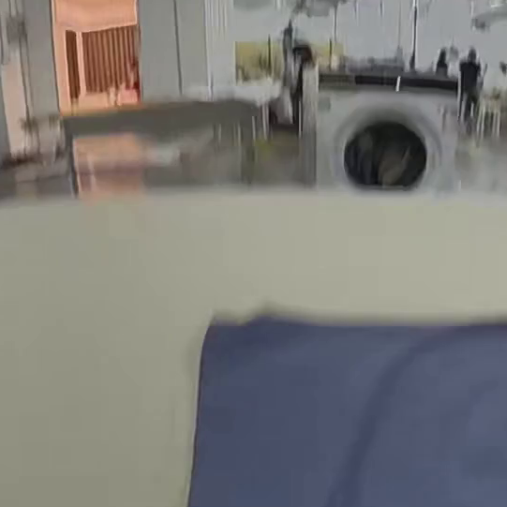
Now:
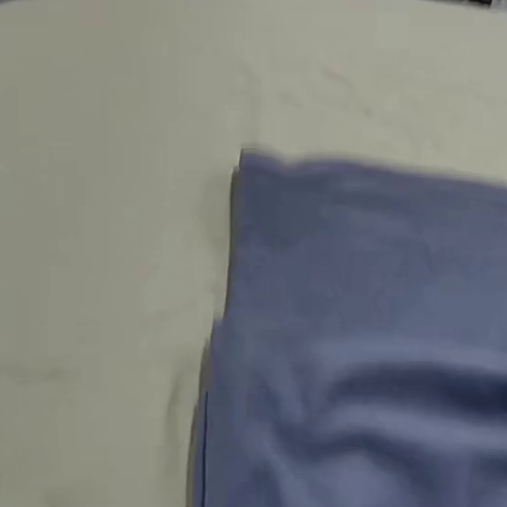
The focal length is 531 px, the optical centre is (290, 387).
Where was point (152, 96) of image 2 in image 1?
[99, 359]
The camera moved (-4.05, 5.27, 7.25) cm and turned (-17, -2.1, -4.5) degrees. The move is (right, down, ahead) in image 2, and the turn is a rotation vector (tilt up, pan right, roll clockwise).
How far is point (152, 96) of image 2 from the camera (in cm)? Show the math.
Same point in image 1: (99, 359)
Lens distortion: too large to triangulate
Estimated depth ~ 36.1 cm
